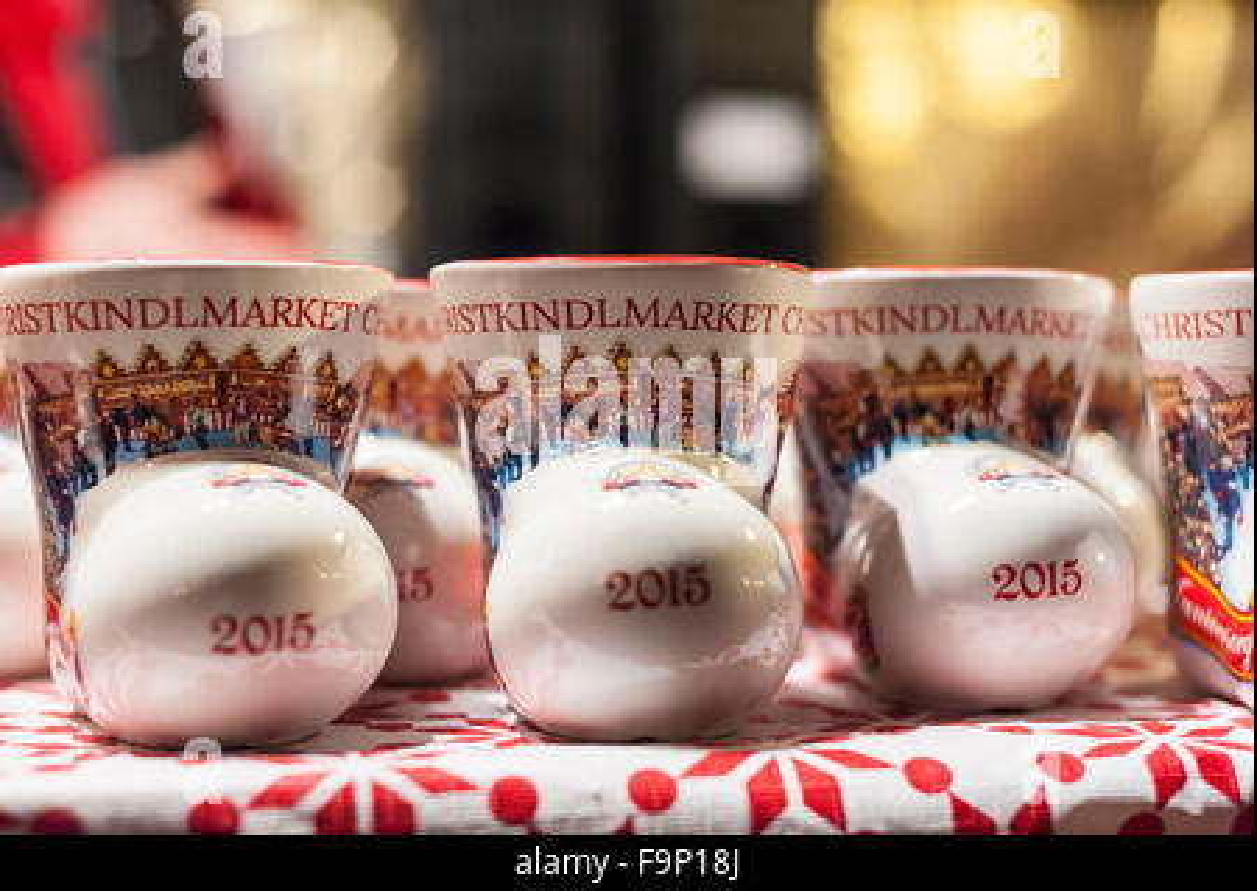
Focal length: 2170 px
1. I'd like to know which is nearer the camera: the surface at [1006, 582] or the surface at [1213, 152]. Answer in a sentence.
I'd say the surface at [1006, 582].
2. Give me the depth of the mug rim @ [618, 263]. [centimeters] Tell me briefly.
About 46.0 cm from the camera.
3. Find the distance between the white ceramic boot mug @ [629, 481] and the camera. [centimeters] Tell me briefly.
Estimated at 45.0 cm.
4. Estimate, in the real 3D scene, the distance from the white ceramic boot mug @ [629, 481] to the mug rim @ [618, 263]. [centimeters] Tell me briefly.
4.7 cm or so.
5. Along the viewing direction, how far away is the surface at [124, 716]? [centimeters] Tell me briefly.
Close to 43.9 cm.
